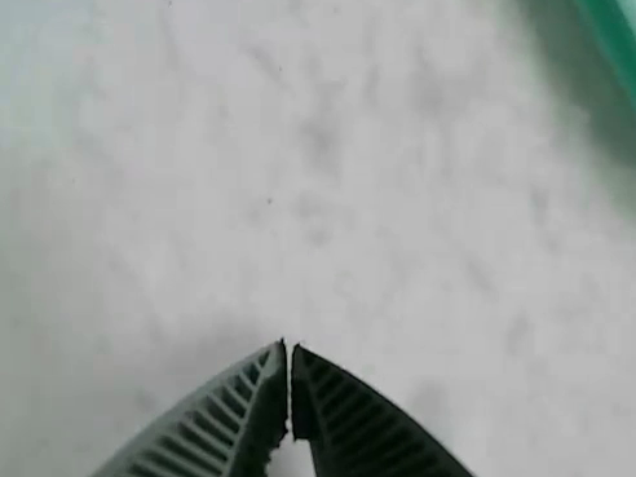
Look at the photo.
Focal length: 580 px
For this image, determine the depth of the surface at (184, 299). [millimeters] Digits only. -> 172
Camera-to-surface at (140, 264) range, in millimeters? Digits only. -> 176
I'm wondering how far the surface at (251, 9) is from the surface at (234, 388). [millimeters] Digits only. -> 126
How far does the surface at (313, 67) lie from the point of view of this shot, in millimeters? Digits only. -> 182
